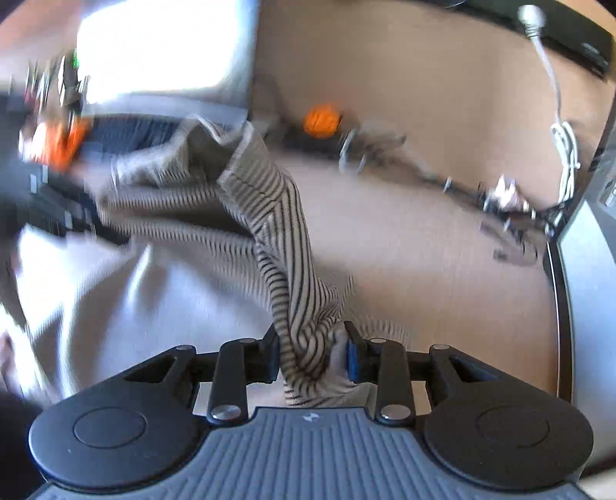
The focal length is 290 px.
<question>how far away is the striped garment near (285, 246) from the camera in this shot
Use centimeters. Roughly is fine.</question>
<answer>About 13 centimeters from the camera.</answer>
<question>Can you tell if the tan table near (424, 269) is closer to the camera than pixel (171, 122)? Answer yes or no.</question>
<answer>yes</answer>
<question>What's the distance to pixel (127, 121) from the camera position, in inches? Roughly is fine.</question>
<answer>About 19 inches from the camera.</answer>
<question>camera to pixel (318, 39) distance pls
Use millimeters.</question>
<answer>Roughly 385 millimeters.</answer>
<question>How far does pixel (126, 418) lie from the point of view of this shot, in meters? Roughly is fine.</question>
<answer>Estimated at 0.05 meters.</answer>
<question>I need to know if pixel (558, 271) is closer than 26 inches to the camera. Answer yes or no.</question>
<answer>yes</answer>
